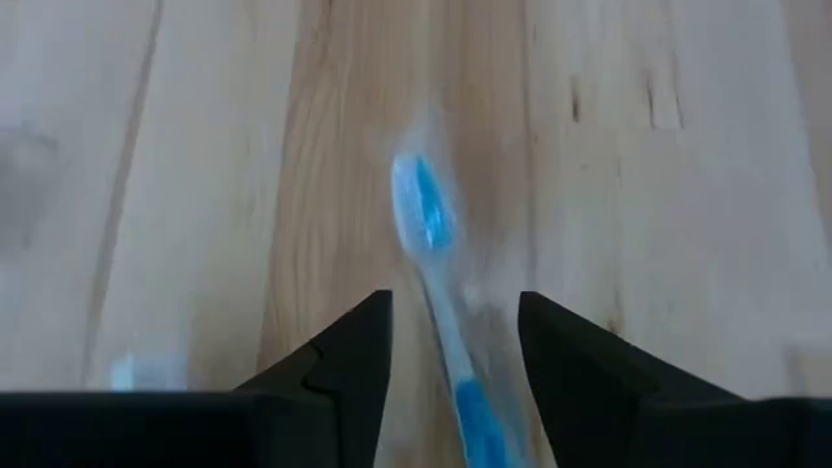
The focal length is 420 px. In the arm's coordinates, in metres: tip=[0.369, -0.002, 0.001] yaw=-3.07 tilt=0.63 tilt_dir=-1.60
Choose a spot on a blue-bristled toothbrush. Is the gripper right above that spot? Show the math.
Blue-bristled toothbrush: at (425, 221)
Spot straight below the gripper: (449, 309)
Offset right in the picture ≈ -0.007 m
Offset up in the picture ≈ 0.027 m
Picture right, in the arm's axes = (cos(yaw), sin(yaw)) = (cos(-3.07), sin(-3.07)) = (-0.997, -0.072)
Picture up, in the arm's axes = (-sin(yaw), cos(yaw)) = (0.072, -0.997)
Move = offset right × picture right + offset up × picture up = -0.007 × (-0.997, -0.072) + 0.027 × (0.072, -0.997) = (0.009, -0.026) m
New position = tip + move = (0.369, -0.002) + (0.009, -0.026) = (0.378, -0.028) m
Length of the move = √(0.009² + (-0.026)²) = 0.028 m
Lined up (within 0.02 m)? 0.028 ≥ 0.02, so no
